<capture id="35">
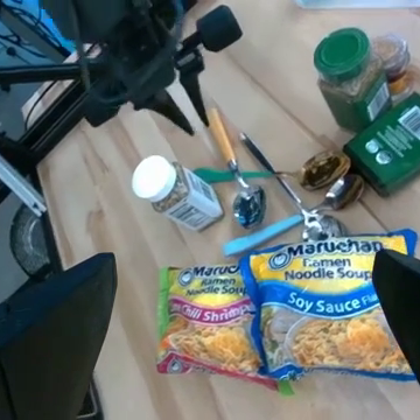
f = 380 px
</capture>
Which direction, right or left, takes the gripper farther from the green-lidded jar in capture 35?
left
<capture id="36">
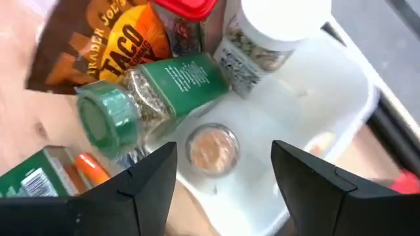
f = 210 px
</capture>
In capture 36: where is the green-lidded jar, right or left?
left
